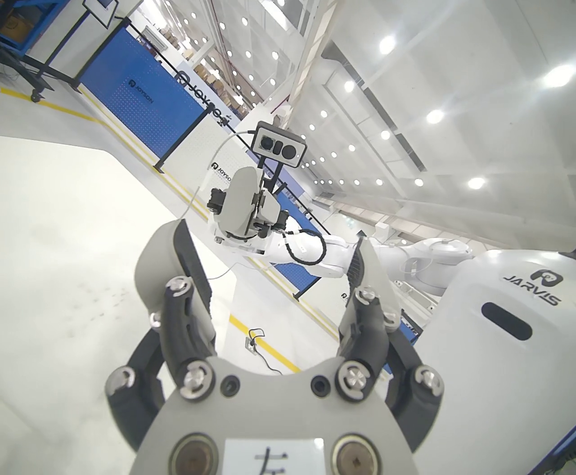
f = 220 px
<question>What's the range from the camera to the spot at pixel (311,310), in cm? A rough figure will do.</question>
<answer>395 cm, roughly.</answer>
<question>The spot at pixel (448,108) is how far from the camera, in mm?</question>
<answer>It's about 3102 mm away.</answer>
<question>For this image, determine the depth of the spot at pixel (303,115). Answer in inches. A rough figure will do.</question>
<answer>The spot at pixel (303,115) sits about 243 in away.</answer>
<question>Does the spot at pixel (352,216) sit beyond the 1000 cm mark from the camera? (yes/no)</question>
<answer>no</answer>
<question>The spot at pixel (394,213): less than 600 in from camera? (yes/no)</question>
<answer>yes</answer>
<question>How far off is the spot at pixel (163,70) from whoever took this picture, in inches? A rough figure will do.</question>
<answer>I'd estimate 104 in.</answer>
